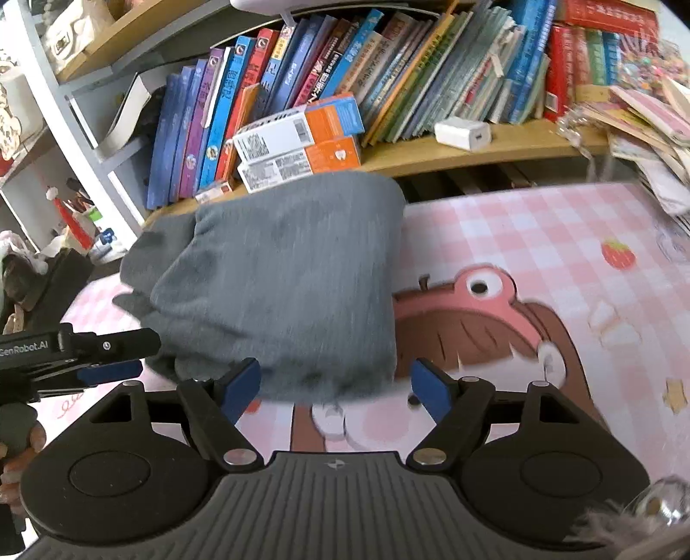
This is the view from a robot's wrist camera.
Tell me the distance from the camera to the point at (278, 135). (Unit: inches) 12.8
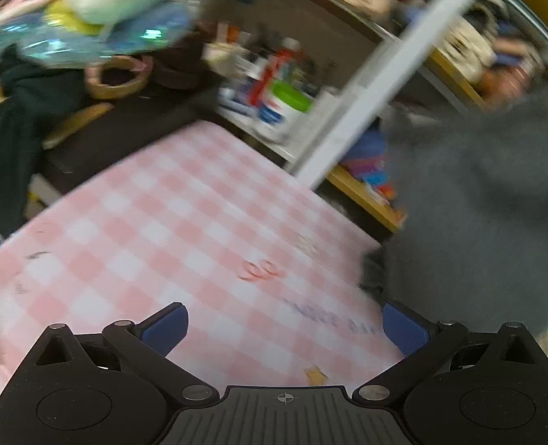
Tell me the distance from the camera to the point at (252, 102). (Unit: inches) 19.8
